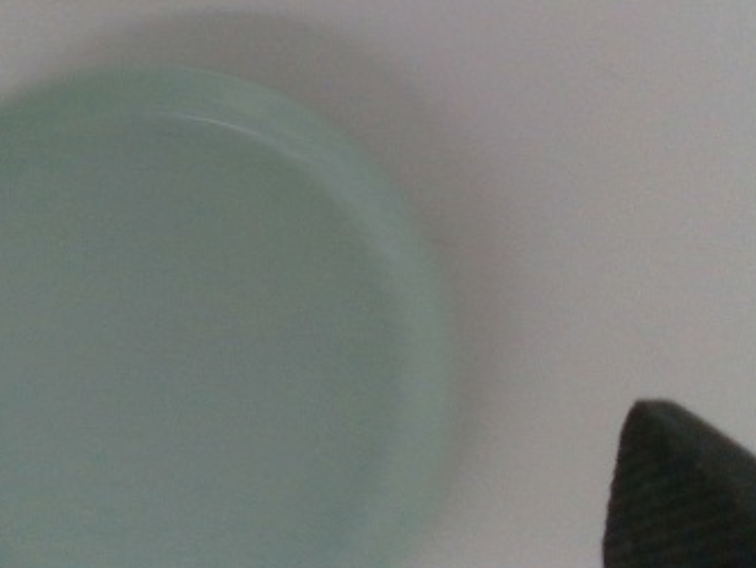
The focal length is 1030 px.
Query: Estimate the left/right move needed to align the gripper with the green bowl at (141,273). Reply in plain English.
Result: Maybe 3.7 centimetres left.
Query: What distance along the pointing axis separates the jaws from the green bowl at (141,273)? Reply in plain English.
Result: 18.0 centimetres ahead.
